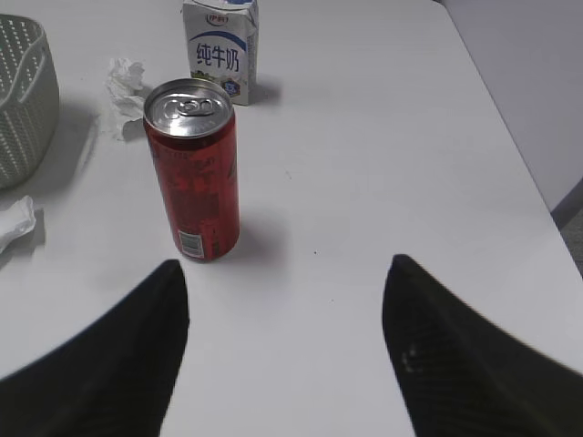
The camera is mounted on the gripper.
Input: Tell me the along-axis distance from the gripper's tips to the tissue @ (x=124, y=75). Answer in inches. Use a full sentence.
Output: Counting only the direction the gripper points, the tissue @ (x=124, y=75) is ahead of the jaw tips by 14.4in.
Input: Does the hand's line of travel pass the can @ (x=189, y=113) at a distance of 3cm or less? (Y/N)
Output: N.
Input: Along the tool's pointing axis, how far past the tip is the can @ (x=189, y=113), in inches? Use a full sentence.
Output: Only counting the approach direction, the can @ (x=189, y=113) is forward of the fingertip plane by 6.1in.
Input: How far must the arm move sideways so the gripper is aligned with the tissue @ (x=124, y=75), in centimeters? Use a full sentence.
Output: I need to move sideways to line up with the tissue @ (x=124, y=75), and the move is 15.7cm to the left.
